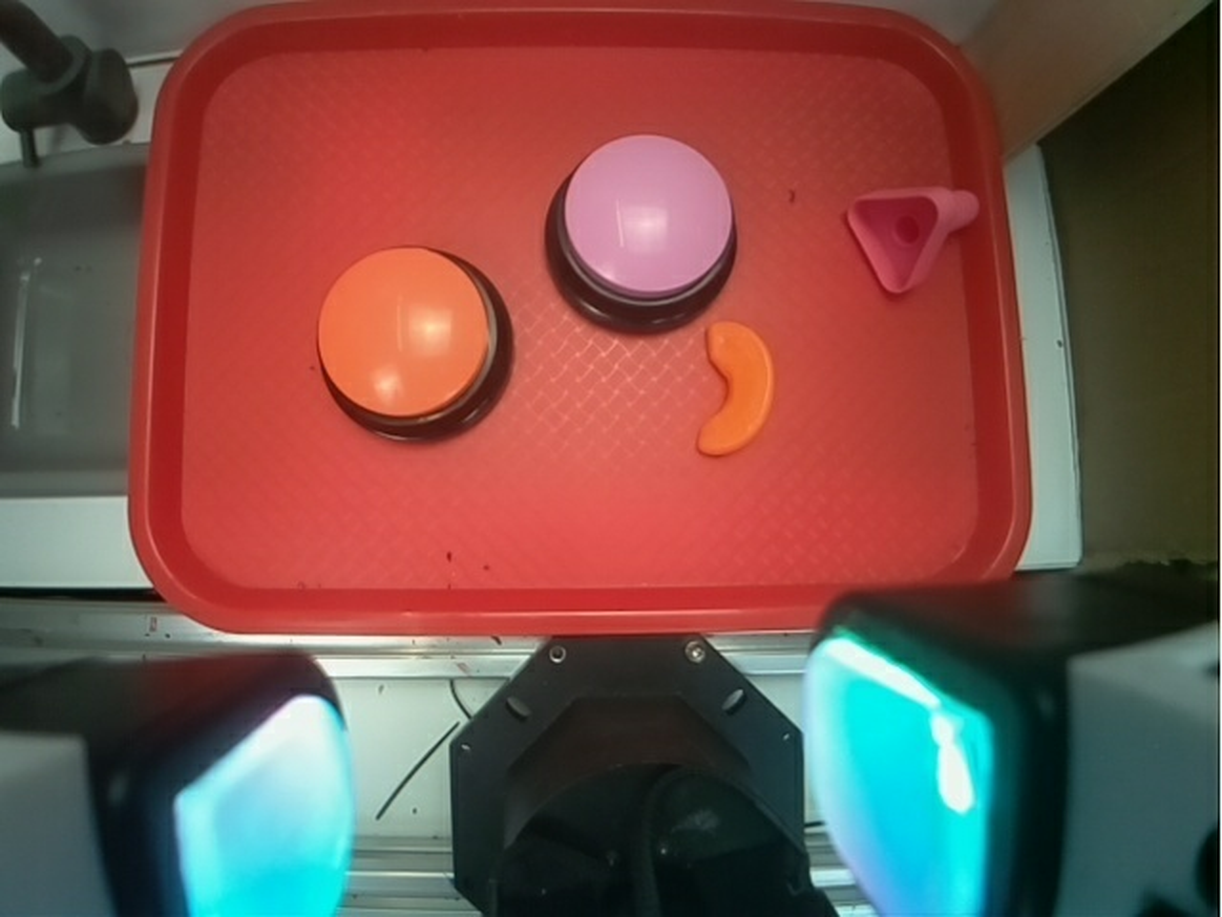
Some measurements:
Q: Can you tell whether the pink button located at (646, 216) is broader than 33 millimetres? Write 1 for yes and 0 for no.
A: 1
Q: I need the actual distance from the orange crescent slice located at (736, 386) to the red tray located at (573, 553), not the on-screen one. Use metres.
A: about 0.106 metres
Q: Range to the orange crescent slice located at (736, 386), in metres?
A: about 0.288 metres
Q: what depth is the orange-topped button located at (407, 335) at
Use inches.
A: about 10.0 inches
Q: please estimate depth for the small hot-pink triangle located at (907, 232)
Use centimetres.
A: about 28.6 centimetres
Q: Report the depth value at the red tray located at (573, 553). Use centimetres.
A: about 28.8 centimetres
